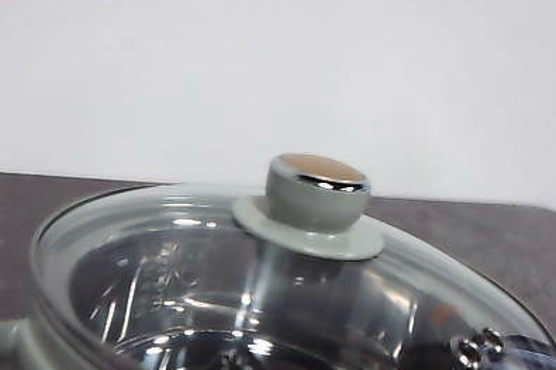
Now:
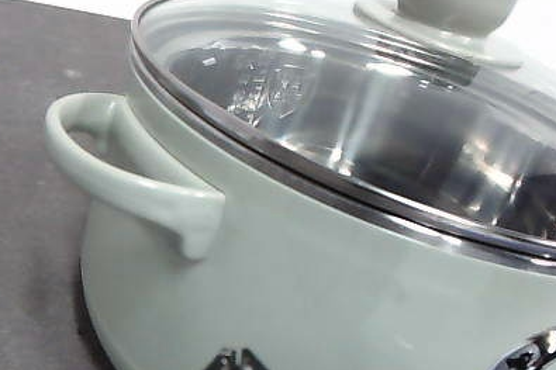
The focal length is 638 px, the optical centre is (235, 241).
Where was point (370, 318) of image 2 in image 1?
out of view
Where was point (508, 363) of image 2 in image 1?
out of view
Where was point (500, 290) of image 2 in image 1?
out of view
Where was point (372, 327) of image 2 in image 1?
out of view
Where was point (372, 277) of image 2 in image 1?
out of view
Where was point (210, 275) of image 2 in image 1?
out of view
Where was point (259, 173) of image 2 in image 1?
out of view
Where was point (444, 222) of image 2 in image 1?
out of view
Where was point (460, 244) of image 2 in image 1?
out of view
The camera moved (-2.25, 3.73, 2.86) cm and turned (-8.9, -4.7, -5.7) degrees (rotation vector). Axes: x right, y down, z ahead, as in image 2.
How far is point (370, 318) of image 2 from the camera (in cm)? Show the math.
In image 1: out of view, so can't triangulate
Depth by eye: about 18.9 cm
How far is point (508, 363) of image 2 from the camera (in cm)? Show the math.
In image 1: out of view, so can't triangulate
Depth by eye: about 19.4 cm
